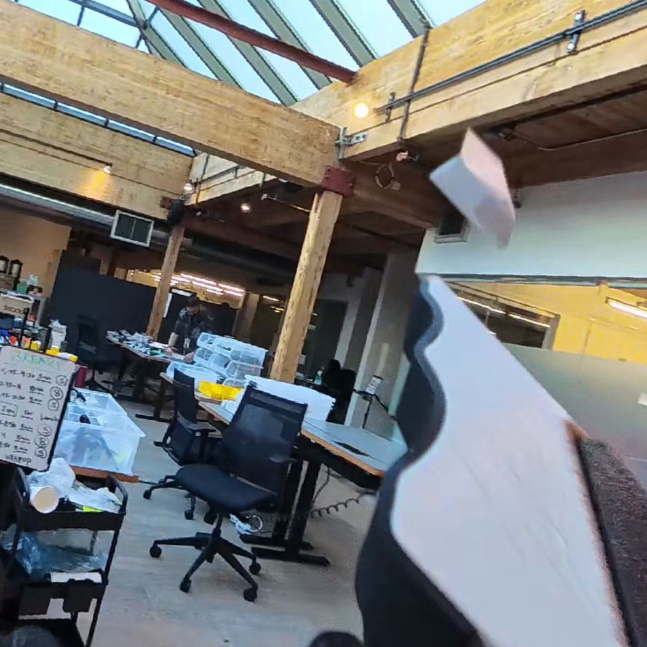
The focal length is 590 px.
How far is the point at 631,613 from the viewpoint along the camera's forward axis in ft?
0.240

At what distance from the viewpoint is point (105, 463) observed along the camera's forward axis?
217.5cm

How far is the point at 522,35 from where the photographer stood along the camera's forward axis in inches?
162.49

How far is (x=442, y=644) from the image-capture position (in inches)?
2.72

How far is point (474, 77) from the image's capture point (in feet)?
14.421

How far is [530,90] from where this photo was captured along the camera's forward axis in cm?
395.1

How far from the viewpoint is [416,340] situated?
4.87 inches
